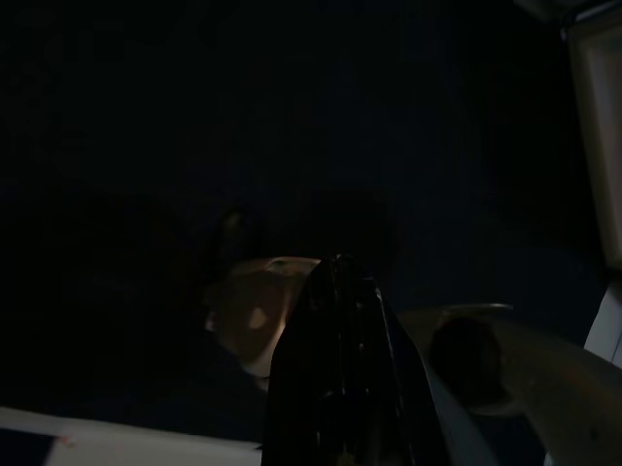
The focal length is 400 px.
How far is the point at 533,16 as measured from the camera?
85.2 centimetres

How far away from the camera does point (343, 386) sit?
0.216 feet

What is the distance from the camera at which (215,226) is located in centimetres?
60.2

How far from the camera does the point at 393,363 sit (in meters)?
0.070

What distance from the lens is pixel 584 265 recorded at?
926mm

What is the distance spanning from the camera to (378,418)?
0.208 ft

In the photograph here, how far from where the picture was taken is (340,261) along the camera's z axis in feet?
0.326

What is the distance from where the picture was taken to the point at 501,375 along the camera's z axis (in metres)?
0.287

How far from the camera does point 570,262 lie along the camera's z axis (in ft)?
2.983
